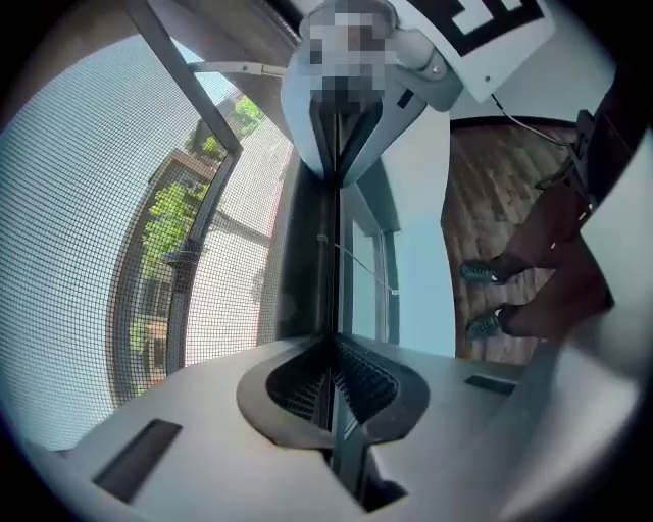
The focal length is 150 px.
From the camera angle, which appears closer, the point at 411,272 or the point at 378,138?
the point at 378,138

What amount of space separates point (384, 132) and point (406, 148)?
47.5 centimetres

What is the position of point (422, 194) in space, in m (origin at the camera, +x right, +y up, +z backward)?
(0.431, 0.298, -0.595)

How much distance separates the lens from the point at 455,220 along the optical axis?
85.4cm

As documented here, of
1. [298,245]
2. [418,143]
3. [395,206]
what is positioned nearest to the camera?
[298,245]

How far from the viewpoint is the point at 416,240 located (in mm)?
869

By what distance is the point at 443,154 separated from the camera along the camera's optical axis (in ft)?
1.27

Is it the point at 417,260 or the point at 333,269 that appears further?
the point at 417,260

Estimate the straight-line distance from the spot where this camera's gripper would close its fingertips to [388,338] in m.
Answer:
0.85

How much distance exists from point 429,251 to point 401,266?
190 mm

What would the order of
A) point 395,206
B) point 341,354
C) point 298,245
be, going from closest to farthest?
point 341,354
point 298,245
point 395,206

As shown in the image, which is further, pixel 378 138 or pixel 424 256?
pixel 424 256

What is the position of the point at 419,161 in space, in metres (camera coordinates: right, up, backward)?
(0.329, 0.350, -0.441)

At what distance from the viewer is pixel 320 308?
108 mm

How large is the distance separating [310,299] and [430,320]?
0.88 meters

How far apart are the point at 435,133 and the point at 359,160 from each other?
1.558ft

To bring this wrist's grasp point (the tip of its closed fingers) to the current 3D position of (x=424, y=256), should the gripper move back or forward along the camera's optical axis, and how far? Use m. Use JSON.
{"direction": "forward", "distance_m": 0.712}

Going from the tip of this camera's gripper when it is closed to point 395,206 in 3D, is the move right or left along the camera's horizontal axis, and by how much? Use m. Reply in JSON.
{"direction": "right", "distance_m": 0.332}

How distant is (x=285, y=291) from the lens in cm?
10.2

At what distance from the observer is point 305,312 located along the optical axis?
0.340 ft

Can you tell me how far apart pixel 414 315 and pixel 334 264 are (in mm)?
856

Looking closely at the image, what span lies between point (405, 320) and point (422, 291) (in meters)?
0.19

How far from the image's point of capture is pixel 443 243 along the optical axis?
30.88 inches

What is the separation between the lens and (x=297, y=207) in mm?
115

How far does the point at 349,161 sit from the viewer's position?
11.8cm

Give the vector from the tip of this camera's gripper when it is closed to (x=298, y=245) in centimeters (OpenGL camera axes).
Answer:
(-2.8, 6.5, -0.1)

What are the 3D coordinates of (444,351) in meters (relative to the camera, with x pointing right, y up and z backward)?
(0.608, -0.469, -0.615)
